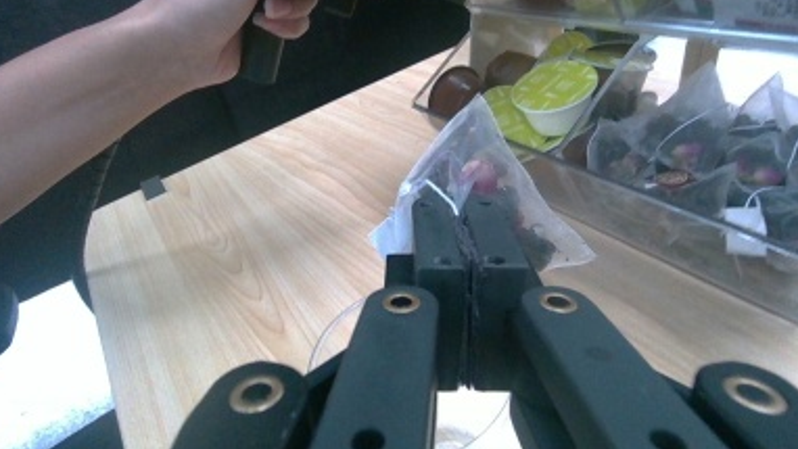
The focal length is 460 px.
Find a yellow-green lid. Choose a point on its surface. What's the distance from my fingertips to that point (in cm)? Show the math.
Where the fingertips would meet: pixel (448, 228), depth ≈ 11.2 cm
Yellow-green lid: pixel (558, 82), depth ≈ 28.6 cm
Ahead = object depth - fingertip depth = 28.6 - 11.2 = 17.4 cm
Right of the fingertips ≈ 8.3 cm
Down from the fingertips ≈ -8.2 cm
Distance = √(ahead² + right² + down²) = √(17.4² + 8.3² + (-8.2)²) = 20.9 cm
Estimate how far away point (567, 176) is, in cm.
27.1
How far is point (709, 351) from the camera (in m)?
0.227
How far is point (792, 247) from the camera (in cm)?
17.6
